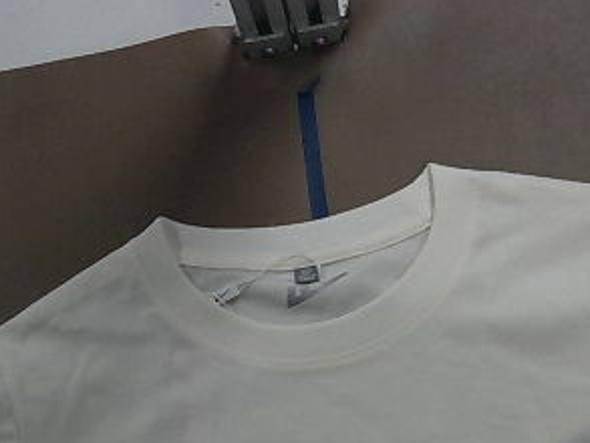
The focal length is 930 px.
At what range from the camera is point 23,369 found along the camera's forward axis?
55.0 centimetres

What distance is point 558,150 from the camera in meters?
0.55

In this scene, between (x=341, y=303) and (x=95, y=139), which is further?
(x=95, y=139)

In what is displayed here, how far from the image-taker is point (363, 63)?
58.9cm

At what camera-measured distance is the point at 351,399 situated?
1.701 feet

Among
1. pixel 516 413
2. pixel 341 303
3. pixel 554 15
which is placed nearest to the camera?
pixel 516 413

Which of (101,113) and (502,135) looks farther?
(101,113)

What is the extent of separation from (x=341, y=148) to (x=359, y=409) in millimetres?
158

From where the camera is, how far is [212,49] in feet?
1.99

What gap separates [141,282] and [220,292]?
0.163 feet

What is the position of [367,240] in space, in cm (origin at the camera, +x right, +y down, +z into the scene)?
(4.2, 1.1, 54.9)

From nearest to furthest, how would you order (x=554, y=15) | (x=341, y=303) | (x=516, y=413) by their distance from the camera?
(x=516, y=413) < (x=341, y=303) < (x=554, y=15)

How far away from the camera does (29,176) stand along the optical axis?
59.6cm

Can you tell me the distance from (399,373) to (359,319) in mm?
37

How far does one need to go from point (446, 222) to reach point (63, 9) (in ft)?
1.32

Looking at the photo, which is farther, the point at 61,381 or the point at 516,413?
the point at 61,381

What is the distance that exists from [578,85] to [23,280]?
35.6 centimetres

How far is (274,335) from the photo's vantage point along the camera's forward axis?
53.7 centimetres

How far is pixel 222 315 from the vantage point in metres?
0.55

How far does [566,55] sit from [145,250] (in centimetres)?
27.9

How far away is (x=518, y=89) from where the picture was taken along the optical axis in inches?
22.37

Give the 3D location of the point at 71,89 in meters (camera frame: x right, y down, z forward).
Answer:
(-0.150, -0.089, 0.613)

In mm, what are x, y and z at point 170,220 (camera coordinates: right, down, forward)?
(-77, -1, 571)
